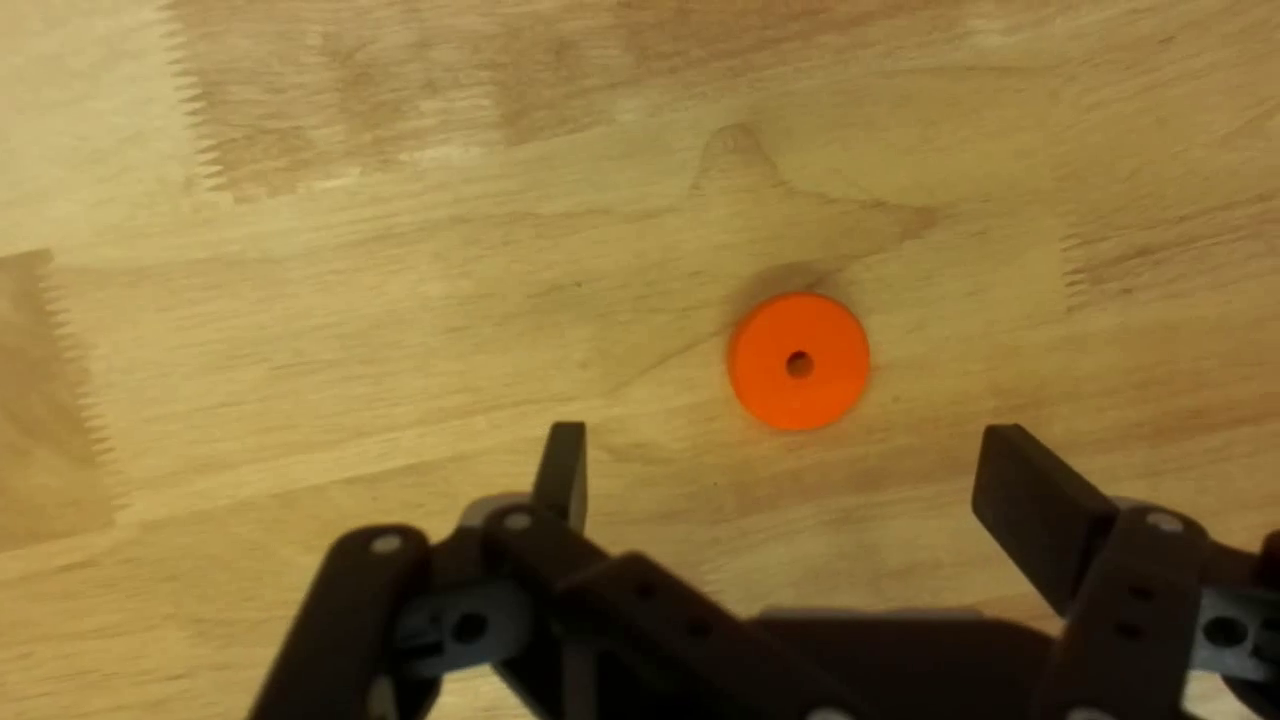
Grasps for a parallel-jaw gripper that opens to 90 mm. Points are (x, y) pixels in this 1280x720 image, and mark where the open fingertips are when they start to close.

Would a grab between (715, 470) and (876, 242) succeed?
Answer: Yes

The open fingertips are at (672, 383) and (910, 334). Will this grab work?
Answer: Yes

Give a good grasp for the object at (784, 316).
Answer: [[736, 450], [851, 262]]

